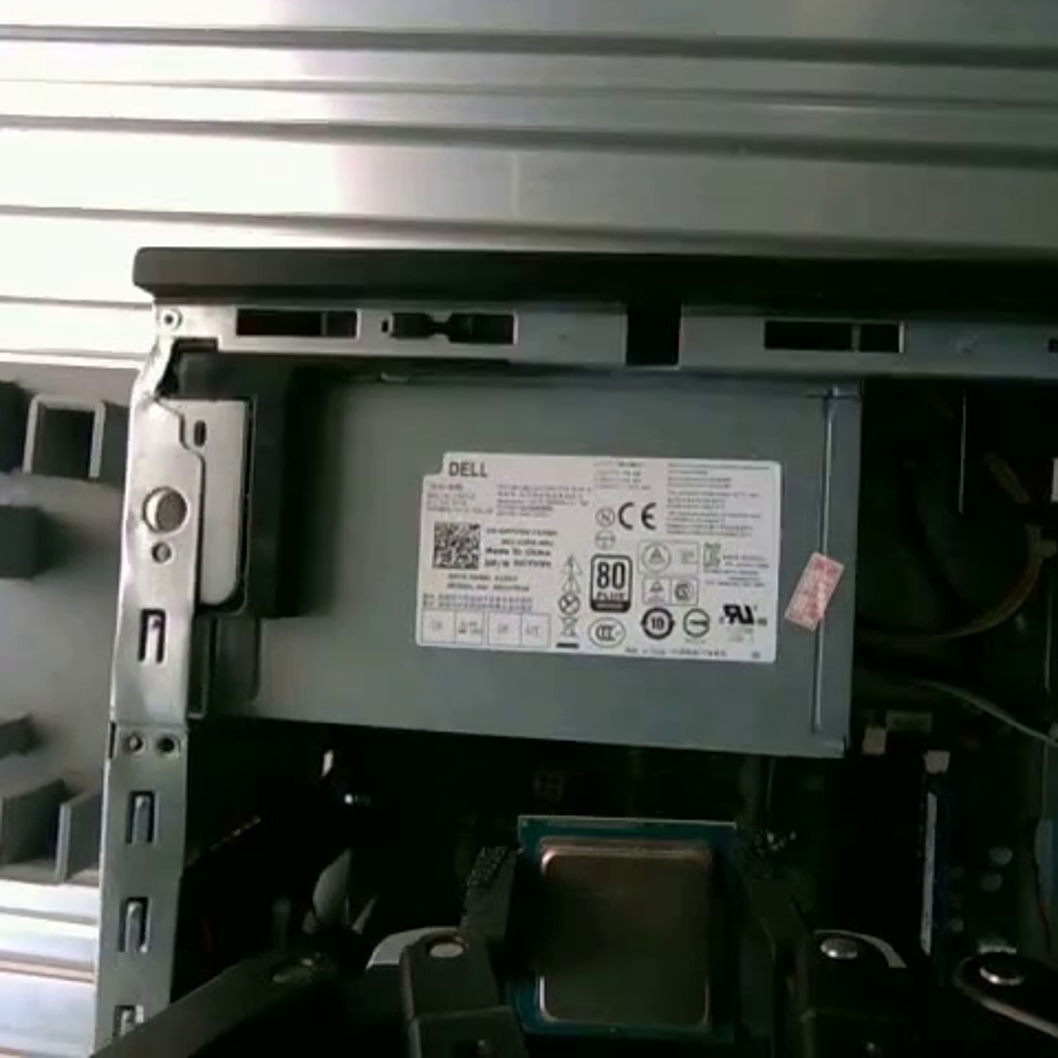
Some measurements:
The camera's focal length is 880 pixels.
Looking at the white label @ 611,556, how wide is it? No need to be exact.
Probably around 4 centimeters.
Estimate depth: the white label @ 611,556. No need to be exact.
Somewhere near 19 centimeters.
